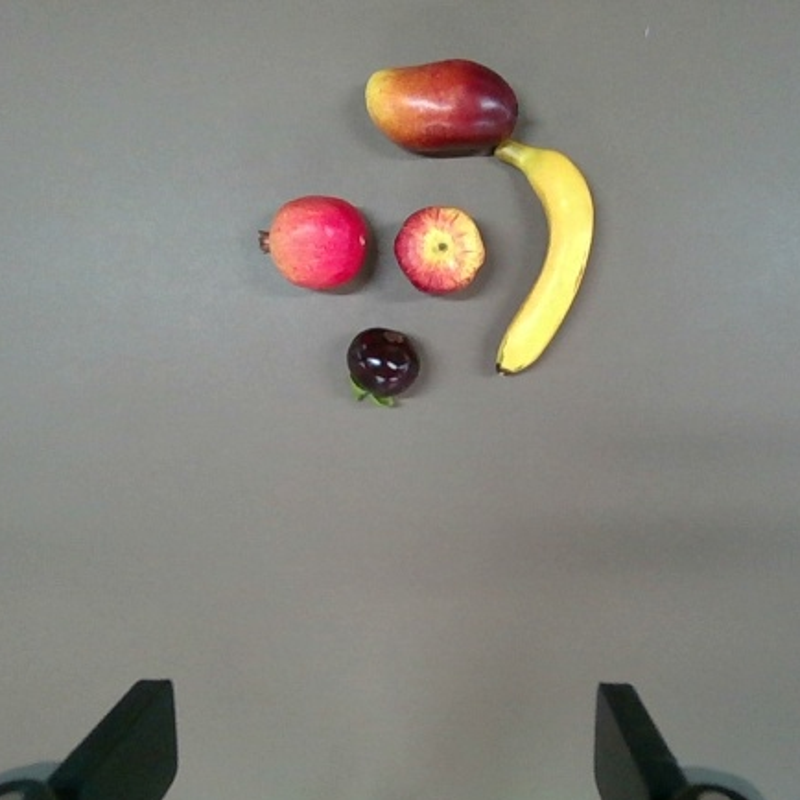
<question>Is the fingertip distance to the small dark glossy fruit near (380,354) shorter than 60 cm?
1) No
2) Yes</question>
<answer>2</answer>
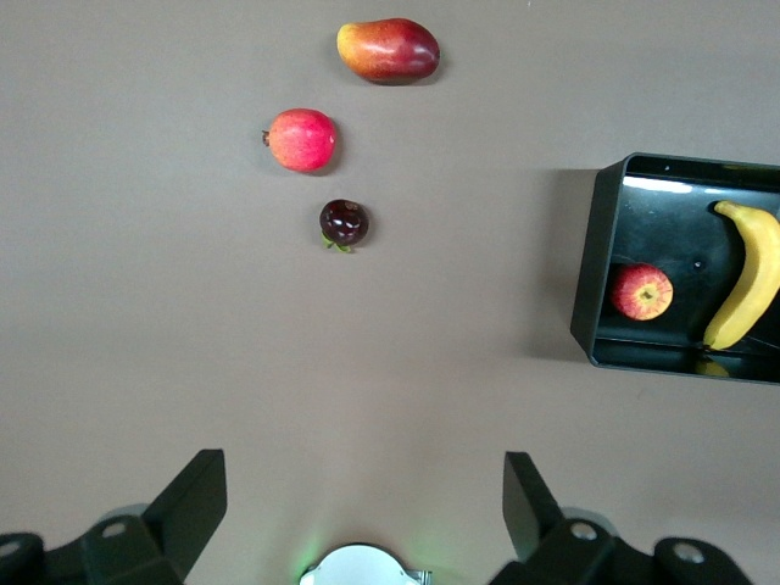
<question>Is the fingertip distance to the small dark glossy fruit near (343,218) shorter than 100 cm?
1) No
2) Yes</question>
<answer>2</answer>
